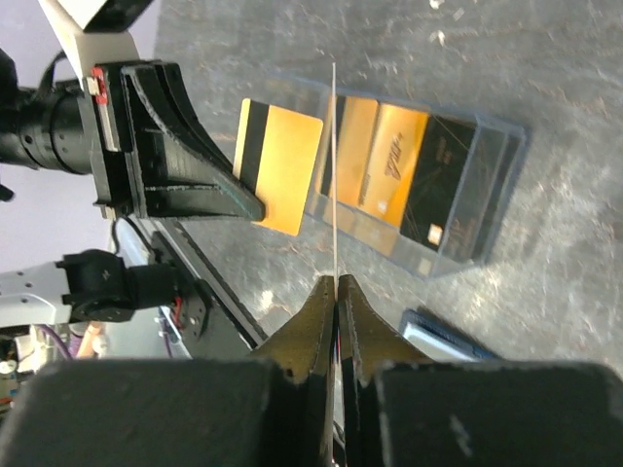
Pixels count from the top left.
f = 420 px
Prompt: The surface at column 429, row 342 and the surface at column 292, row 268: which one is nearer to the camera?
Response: surface at column 429, row 342

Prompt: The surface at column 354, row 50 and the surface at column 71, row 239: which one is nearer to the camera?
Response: surface at column 354, row 50

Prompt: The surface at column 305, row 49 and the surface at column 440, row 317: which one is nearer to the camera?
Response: surface at column 440, row 317

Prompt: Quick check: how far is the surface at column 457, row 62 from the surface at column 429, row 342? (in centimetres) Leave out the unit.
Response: 19.1

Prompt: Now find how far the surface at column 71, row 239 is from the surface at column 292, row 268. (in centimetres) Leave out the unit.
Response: 60.1

